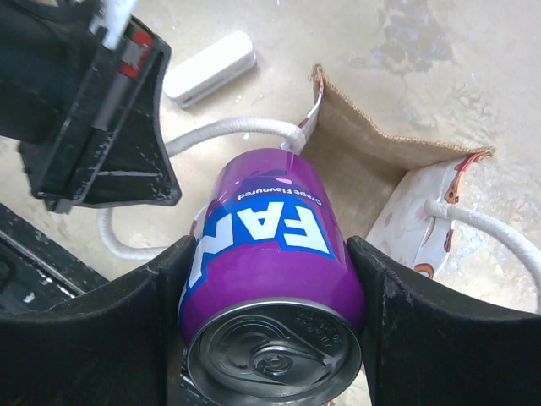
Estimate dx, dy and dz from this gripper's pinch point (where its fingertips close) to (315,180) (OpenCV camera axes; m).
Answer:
(0.020, -0.029, 0.009)

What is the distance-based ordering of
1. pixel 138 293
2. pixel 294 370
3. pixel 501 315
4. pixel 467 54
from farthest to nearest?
1. pixel 467 54
2. pixel 294 370
3. pixel 138 293
4. pixel 501 315

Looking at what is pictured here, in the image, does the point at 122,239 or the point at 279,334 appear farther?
the point at 122,239

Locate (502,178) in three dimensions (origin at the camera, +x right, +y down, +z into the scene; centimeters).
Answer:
(25.5, -3.3, 37.0)

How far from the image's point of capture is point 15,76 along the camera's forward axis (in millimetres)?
130

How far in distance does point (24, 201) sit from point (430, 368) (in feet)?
1.523

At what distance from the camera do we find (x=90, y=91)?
144mm

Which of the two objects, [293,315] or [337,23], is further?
[337,23]

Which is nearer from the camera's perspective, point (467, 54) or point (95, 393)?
point (95, 393)

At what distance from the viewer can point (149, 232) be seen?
0.384 m

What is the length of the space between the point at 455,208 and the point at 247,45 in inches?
9.98

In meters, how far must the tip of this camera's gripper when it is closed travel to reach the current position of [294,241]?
0.045

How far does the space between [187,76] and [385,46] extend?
0.222 meters

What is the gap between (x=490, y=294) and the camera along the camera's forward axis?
373 millimetres

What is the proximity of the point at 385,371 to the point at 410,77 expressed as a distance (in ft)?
1.174

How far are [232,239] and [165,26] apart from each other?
365 mm

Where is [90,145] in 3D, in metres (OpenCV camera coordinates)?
(-0.091, -0.031, 0.161)

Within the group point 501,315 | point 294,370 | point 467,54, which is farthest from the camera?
point 467,54

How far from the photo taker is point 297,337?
97mm

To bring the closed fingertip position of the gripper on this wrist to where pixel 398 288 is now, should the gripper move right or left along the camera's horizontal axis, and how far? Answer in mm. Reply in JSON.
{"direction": "right", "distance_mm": 34}

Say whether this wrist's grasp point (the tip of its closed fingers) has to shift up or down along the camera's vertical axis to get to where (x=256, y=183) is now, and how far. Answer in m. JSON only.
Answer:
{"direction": "up", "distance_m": 0.025}

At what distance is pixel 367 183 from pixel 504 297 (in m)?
0.203

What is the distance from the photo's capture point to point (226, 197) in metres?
0.137

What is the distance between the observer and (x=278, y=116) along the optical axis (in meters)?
0.376

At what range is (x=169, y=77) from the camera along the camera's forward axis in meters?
0.340

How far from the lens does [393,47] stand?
1.217 feet

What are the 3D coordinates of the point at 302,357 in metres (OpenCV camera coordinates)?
(0.008, 0.046, 0.101)
